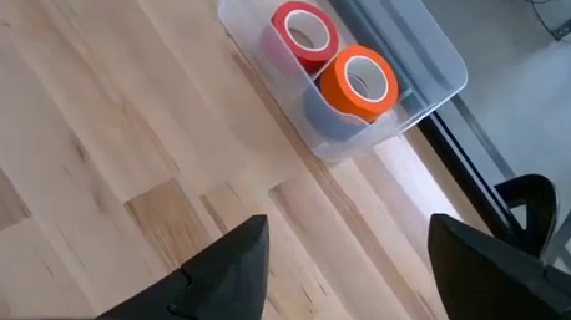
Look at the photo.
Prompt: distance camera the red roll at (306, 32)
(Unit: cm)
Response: About 36.9 centimetres

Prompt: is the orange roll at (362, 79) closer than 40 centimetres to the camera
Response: Yes

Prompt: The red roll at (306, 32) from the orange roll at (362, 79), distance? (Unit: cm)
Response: About 7.4 centimetres

